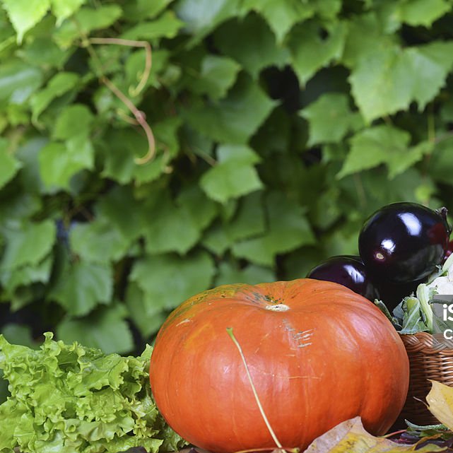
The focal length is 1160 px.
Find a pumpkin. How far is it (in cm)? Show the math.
Pixel: (283, 363)
Edge pixels: (149, 372), (405, 357)
Size in the image = √((405 - 149)² + (372 - 357)²) = 256 px
Physical size ≈ 24.8 cm
Distance = focal length · physical size / size in the image = 1160 · 24.8 / 256 = 112.4 cm
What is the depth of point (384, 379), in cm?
114.8
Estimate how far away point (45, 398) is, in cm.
118.8
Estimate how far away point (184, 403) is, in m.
1.122
